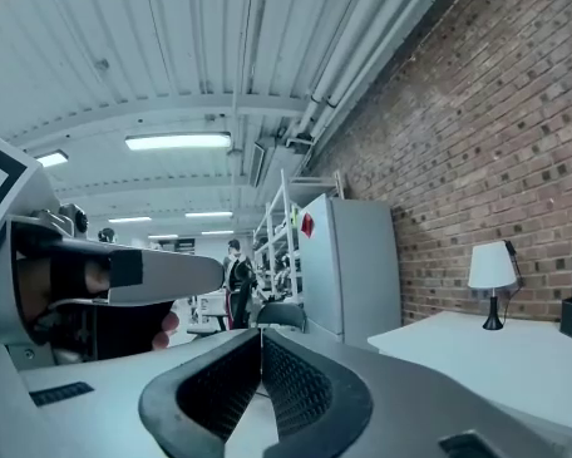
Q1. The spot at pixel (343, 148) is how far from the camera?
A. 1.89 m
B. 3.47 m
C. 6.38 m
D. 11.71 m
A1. A.

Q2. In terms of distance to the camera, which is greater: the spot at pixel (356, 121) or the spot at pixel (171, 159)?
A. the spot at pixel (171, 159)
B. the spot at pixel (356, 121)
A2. A.

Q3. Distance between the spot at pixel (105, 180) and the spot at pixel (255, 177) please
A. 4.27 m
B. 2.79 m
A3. B.

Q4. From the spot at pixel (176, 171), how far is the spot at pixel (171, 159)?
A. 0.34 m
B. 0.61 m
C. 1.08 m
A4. A.

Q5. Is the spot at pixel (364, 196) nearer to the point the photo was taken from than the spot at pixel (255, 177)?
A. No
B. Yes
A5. B.

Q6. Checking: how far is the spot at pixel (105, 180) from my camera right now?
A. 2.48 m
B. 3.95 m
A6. A.

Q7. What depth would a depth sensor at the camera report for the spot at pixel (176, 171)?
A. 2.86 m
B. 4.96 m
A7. A.

